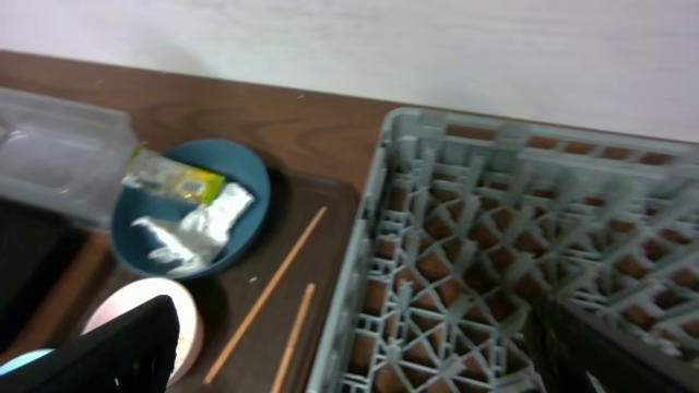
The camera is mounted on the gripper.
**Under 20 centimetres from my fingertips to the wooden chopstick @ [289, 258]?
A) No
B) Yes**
A) No

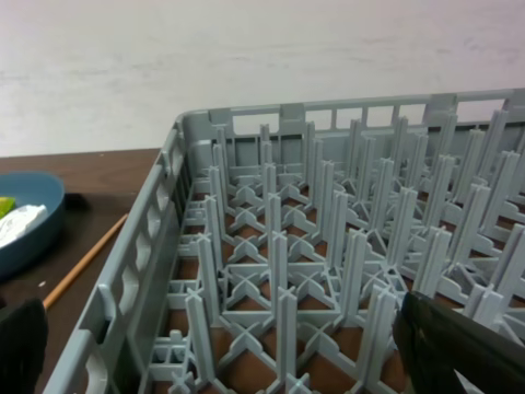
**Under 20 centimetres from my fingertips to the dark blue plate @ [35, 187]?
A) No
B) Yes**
A) No

